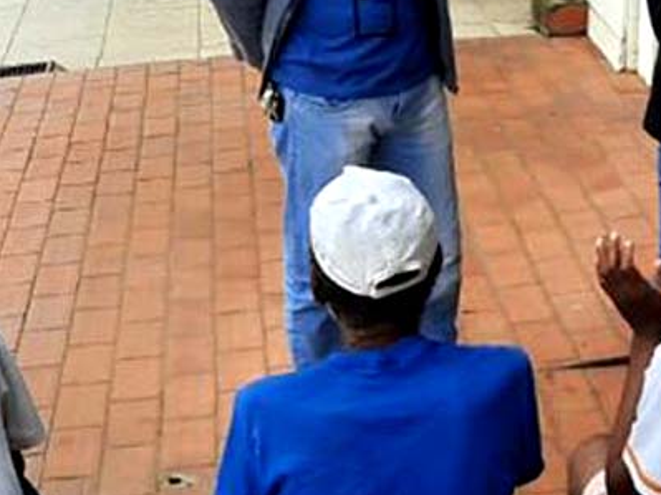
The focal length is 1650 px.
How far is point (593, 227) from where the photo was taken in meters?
5.46

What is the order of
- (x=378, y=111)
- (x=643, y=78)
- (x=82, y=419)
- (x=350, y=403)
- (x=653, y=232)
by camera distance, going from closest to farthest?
(x=350, y=403) → (x=378, y=111) → (x=82, y=419) → (x=653, y=232) → (x=643, y=78)

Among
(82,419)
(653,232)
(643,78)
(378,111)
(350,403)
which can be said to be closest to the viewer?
(350,403)

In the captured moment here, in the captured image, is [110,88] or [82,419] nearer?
[82,419]

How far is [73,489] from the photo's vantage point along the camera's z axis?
4.03m

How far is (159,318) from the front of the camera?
16.3 ft

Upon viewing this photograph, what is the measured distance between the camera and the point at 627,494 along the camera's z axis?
2.46 m

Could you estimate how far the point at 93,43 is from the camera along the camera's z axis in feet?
26.3

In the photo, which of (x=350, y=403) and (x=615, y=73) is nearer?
(x=350, y=403)

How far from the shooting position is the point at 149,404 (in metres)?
4.43

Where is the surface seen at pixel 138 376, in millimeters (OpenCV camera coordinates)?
(-525, 353, 4605)

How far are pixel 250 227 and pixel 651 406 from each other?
3.39m

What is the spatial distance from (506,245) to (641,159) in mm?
964

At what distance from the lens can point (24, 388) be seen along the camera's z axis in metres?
2.73

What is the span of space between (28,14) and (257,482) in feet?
21.9

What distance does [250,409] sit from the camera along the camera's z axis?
2306 millimetres

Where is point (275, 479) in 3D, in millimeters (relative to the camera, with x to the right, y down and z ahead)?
(-74, 317, 2289)

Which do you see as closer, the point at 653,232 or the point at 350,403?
the point at 350,403

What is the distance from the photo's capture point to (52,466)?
414cm

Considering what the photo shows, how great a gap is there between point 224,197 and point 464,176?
34.3 inches

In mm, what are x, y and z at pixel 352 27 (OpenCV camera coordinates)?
(46, -474, 3536)

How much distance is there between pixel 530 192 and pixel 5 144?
7.06ft

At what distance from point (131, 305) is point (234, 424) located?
2.75 m
